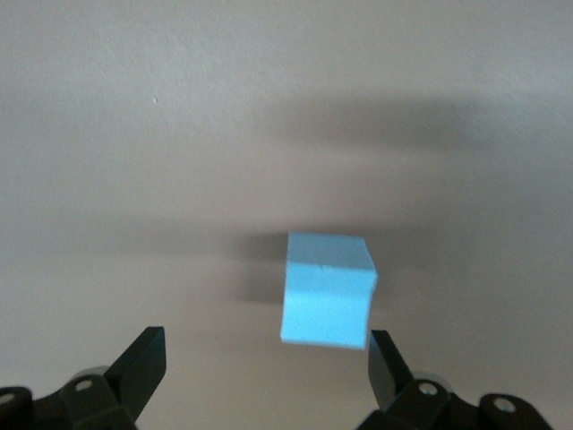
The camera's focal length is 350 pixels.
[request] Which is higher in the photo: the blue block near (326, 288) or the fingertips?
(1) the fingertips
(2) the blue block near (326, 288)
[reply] 2
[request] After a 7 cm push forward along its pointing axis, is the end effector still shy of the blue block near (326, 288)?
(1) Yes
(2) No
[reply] 2
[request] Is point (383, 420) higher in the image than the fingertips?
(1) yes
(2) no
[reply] 2
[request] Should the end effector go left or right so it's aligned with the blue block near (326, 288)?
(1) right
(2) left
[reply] 1
